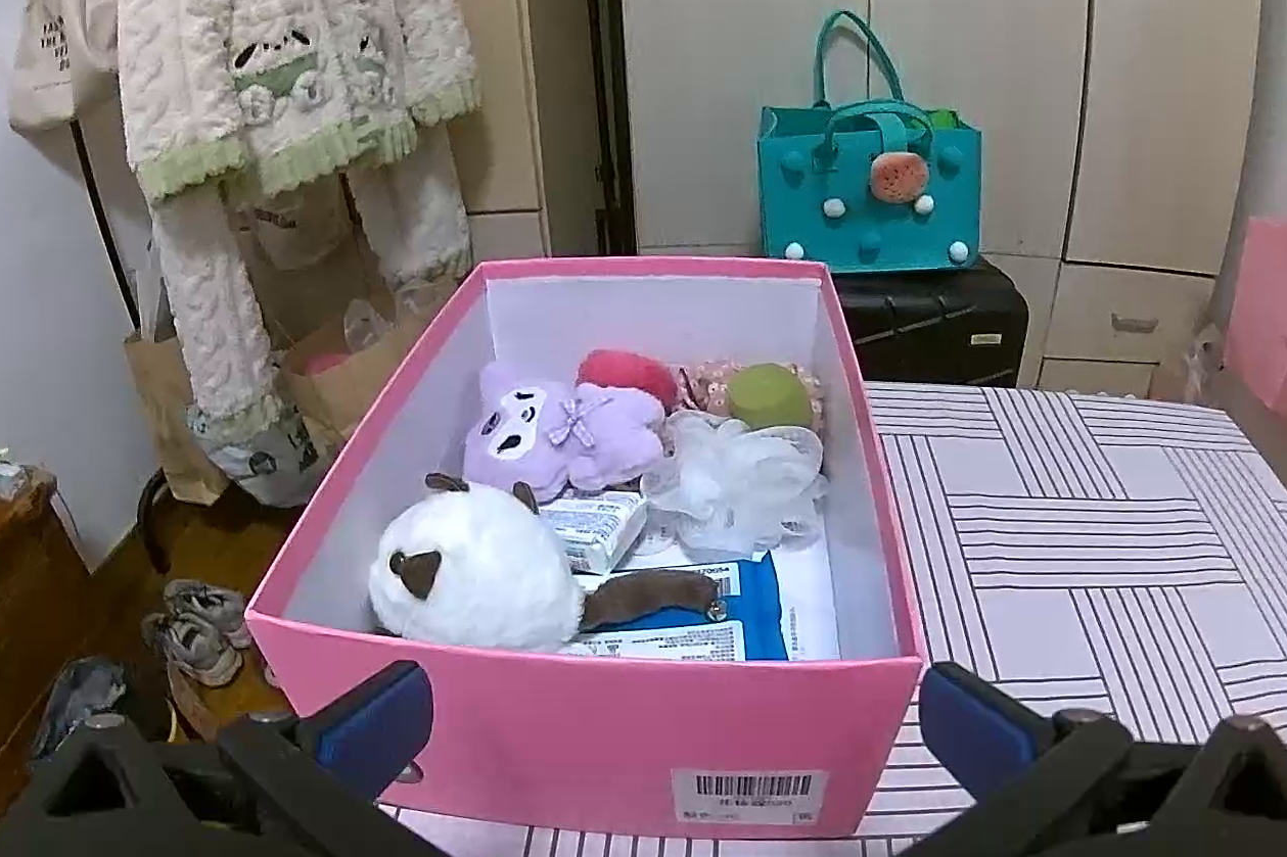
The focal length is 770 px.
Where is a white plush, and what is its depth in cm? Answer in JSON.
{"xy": [476, 576], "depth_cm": 28.2}
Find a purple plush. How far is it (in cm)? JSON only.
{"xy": [558, 438], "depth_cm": 36.6}
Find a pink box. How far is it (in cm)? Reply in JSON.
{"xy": [579, 740], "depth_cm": 22.3}
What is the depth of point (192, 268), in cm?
75.0
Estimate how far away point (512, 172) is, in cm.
119.1
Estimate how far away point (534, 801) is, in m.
0.254
